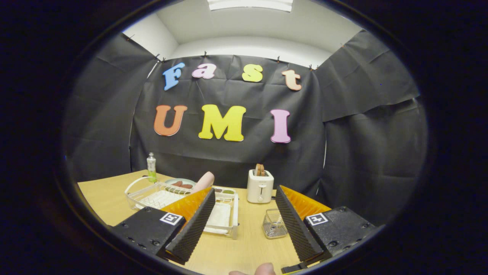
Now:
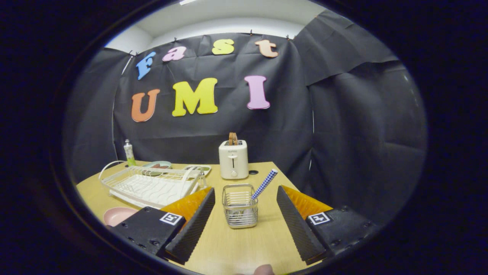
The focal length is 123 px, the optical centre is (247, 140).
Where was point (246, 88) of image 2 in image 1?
[271, 121]
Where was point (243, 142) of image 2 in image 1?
[268, 173]
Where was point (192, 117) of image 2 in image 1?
[218, 142]
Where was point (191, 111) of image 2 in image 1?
[218, 136]
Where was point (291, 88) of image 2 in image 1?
[309, 123]
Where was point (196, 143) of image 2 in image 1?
[219, 166]
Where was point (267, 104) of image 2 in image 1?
[288, 139]
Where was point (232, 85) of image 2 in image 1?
[259, 117]
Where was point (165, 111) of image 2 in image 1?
[191, 131]
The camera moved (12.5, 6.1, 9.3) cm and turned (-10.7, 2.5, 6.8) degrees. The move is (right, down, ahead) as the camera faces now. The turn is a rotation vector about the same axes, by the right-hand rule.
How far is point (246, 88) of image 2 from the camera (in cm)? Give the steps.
Same point in image 1: (271, 121)
Lens distortion: too large to triangulate
Depth by eye ≈ 82.0 cm
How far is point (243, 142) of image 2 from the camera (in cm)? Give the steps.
Same point in image 1: (268, 173)
Lens distortion: too large to triangulate
Depth by eye ≈ 58.7 cm
